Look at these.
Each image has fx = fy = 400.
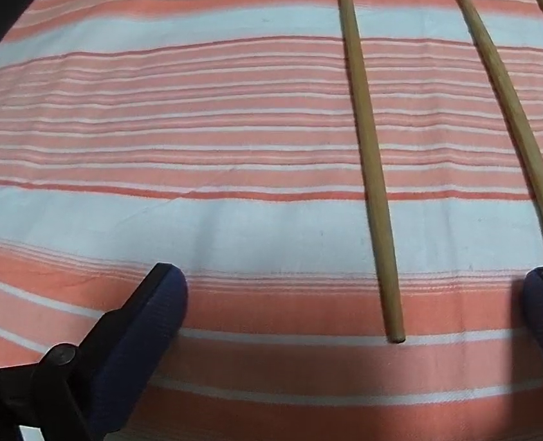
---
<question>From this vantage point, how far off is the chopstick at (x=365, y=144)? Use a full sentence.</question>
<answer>In camera coordinates, the chopstick at (x=365, y=144) has a depth of 13.3 centimetres.</answer>
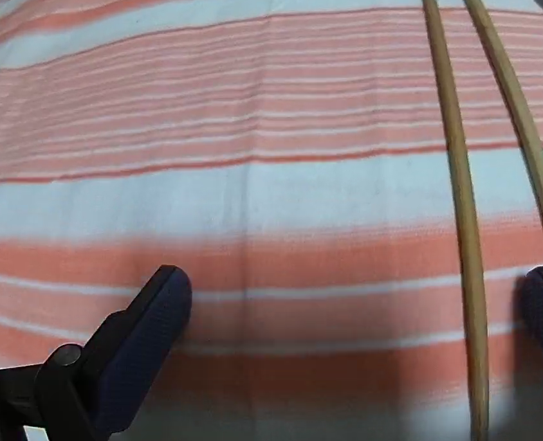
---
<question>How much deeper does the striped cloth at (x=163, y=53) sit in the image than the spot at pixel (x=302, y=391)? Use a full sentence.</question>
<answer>The distance from the camera to the striped cloth at (x=163, y=53) exceeds that to the spot at pixel (x=302, y=391) by 6.8 centimetres.</answer>
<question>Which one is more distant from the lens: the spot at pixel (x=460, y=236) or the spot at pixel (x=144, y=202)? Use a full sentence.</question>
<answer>Of the pair the spot at pixel (x=460, y=236) and the spot at pixel (x=144, y=202), the one farther out is the spot at pixel (x=144, y=202).</answer>
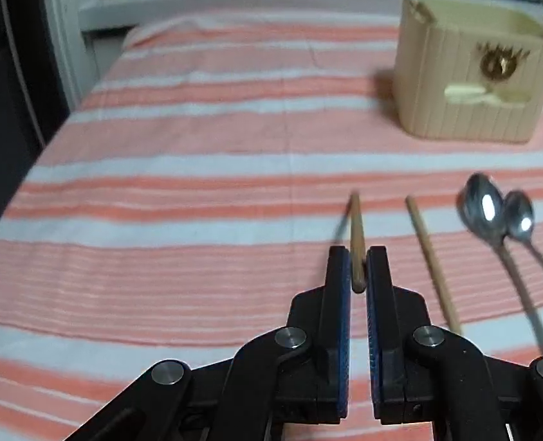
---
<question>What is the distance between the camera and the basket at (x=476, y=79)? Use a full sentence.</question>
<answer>Relative to the camera, the basket at (x=476, y=79) sits at a depth of 32.6 centimetres.</answer>
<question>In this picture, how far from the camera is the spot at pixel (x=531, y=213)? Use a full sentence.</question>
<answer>The z-distance from the camera to the spot at pixel (x=531, y=213) is 27.8 centimetres.</answer>
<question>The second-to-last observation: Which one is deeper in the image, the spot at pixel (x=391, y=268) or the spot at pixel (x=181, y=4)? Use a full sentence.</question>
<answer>Depth comparison of the spot at pixel (x=181, y=4) and the spot at pixel (x=391, y=268): the farther is the spot at pixel (x=181, y=4).</answer>
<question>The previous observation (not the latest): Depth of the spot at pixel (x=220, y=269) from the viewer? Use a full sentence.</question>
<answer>By my estimate, the spot at pixel (x=220, y=269) is 12.3 centimetres from the camera.</answer>
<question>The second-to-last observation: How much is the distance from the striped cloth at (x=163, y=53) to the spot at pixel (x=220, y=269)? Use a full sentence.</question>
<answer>Taking depth into account, the striped cloth at (x=163, y=53) and the spot at pixel (x=220, y=269) are 11.1 centimetres apart.</answer>
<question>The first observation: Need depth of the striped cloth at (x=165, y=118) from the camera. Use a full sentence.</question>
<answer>From the lens, the striped cloth at (x=165, y=118) is about 15.4 centimetres away.</answer>
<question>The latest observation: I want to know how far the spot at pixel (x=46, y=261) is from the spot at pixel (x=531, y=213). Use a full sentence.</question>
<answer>Measured point to point, the spot at pixel (x=46, y=261) and the spot at pixel (x=531, y=213) are 40.4 centimetres apart.</answer>
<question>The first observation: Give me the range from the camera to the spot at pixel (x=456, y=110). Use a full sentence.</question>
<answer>The distance between the lens and the spot at pixel (x=456, y=110) is 13.3 centimetres.</answer>
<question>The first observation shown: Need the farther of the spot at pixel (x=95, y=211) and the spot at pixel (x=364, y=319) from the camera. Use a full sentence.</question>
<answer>Of the spot at pixel (x=95, y=211) and the spot at pixel (x=364, y=319), the more distant from the viewpoint is the spot at pixel (x=95, y=211).</answer>
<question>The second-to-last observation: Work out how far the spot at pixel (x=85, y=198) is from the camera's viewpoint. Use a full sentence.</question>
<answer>The camera is separated from the spot at pixel (x=85, y=198) by 14.6 centimetres.</answer>
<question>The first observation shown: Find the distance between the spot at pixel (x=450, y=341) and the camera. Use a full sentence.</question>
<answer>The distance between the lens and the spot at pixel (x=450, y=341) is 9.9 centimetres.</answer>
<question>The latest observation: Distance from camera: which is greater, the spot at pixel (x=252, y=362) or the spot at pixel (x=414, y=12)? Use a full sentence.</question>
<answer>Of the spot at pixel (x=252, y=362) and the spot at pixel (x=414, y=12), the one sitting further away is the spot at pixel (x=414, y=12).</answer>
